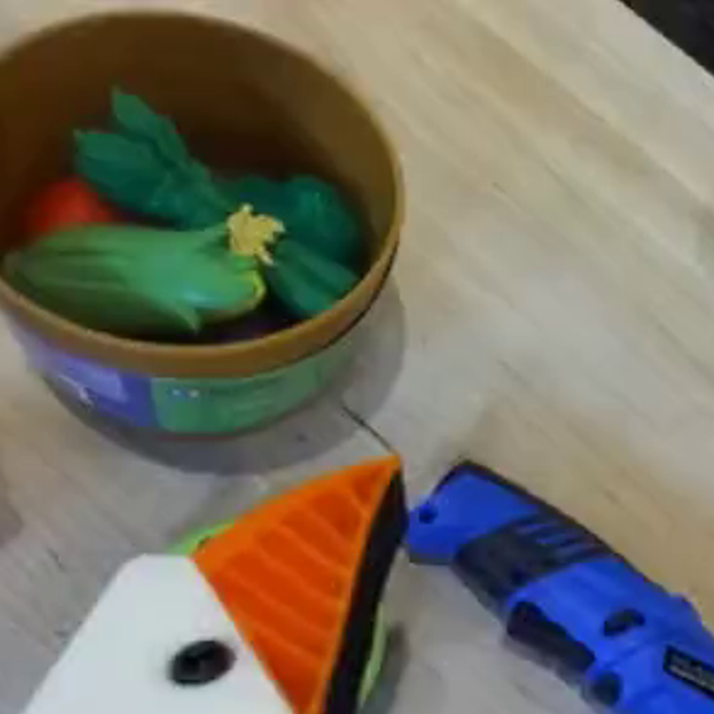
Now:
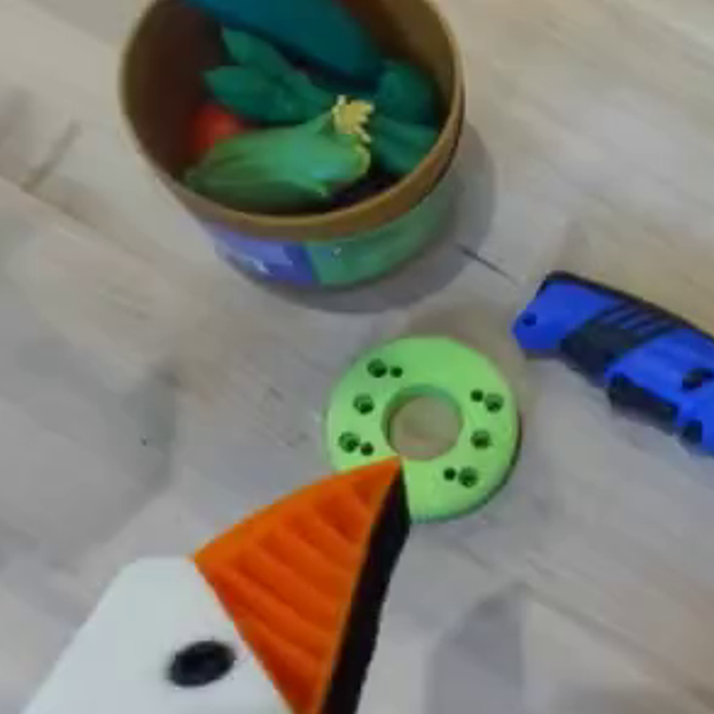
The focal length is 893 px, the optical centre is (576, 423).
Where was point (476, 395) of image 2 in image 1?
hidden
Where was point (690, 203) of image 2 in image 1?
[624, 408]
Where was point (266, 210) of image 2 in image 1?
[108, 328]
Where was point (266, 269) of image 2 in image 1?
[90, 398]
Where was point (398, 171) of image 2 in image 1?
[298, 313]
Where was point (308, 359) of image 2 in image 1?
[119, 521]
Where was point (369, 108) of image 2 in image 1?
[278, 228]
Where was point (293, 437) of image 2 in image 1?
[71, 626]
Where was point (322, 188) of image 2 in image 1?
[193, 316]
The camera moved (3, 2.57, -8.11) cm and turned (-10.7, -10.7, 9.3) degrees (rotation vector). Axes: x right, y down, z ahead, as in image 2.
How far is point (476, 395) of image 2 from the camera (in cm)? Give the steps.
Match in image 1: hidden, so can't triangulate
Depth ≈ 42.8 cm
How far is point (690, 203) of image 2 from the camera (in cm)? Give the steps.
Match in image 1: (624, 408)
Lens distortion: small
Corrected for the turn = (624, 408) rotated by (10.7, 10.7, -9.3) degrees = (780, 214)
Shift in x = 780 - 690 = 90 px
Pixels from centre = 780 - 576 = 204 px
Depth = (focal length · move right - pixels from centre · move ahead) / shift = (893 · 3 - 204 · (-8.11)) / 90 = (2679 - (-1654.44)) / 90 = 4333.44 / 90 = 48.1 cm
